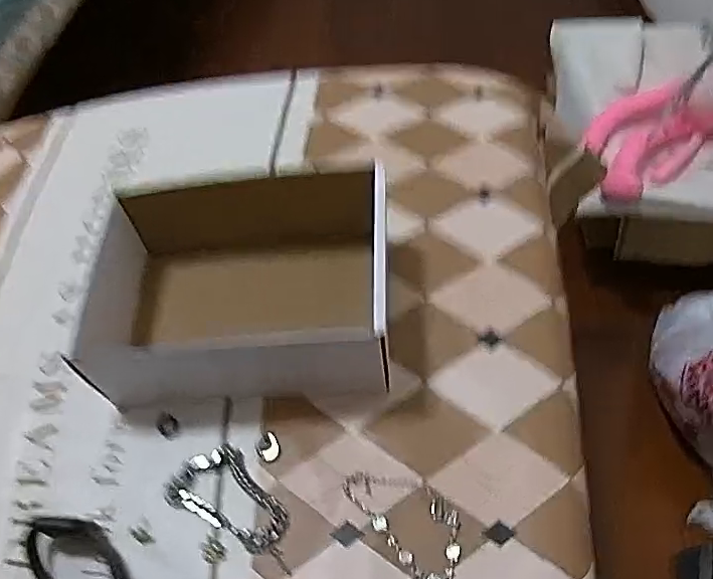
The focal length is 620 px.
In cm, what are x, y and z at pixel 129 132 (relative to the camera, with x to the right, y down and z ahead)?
(-21.1, -15.1, 53.4)

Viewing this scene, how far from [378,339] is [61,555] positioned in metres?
0.239

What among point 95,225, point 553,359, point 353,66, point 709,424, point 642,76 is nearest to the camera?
point 553,359

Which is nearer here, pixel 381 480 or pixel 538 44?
pixel 381 480

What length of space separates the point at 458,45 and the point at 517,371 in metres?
1.132

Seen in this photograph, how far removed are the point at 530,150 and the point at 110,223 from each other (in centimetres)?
31.3

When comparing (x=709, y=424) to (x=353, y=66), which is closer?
(x=709, y=424)

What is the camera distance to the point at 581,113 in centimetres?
87.9

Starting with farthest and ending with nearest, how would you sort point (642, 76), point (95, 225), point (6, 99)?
point (642, 76) > point (6, 99) > point (95, 225)

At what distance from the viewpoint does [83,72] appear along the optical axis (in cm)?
141.6

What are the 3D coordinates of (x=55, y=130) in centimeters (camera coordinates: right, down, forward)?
(-30.3, -17.1, 55.7)

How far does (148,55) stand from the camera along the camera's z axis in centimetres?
141.3

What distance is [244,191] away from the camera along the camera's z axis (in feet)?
1.302

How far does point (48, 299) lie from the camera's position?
43.9cm

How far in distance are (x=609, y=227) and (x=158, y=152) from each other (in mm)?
621

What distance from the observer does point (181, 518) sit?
0.336 meters

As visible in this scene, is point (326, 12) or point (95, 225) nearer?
point (95, 225)

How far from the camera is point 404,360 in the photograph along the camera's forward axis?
37.8 cm

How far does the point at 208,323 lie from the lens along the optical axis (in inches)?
15.99

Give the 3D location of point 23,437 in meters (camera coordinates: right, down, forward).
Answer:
(-0.235, 0.087, 0.377)

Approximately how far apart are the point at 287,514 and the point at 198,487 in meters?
0.058

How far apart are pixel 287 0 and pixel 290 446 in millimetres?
1423

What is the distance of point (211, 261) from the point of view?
0.433 m
